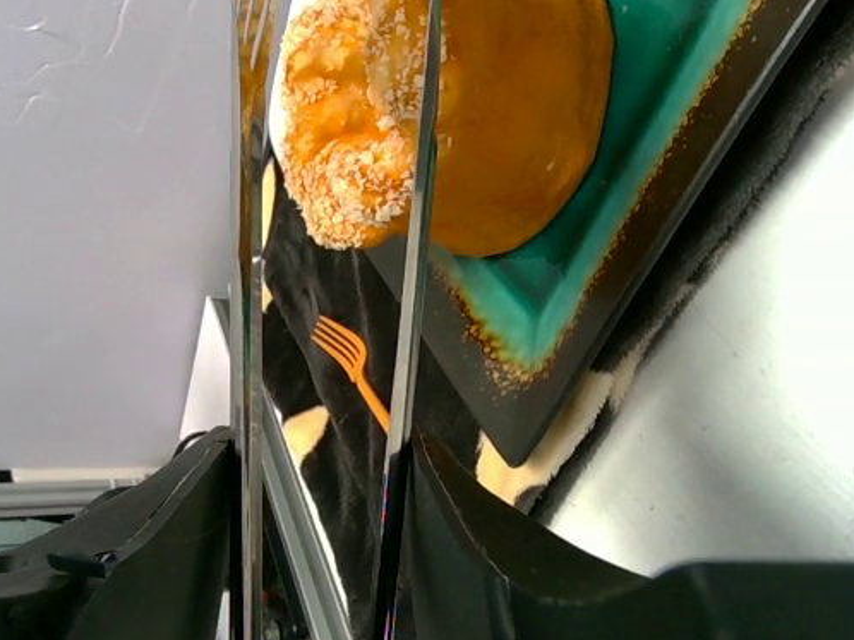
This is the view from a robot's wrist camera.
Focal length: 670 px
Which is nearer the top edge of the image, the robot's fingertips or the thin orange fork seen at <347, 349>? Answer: the thin orange fork seen at <347, 349>
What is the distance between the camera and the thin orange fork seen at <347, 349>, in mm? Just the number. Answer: 397
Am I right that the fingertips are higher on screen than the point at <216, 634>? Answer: yes
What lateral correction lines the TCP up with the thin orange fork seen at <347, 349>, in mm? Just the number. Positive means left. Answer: -3
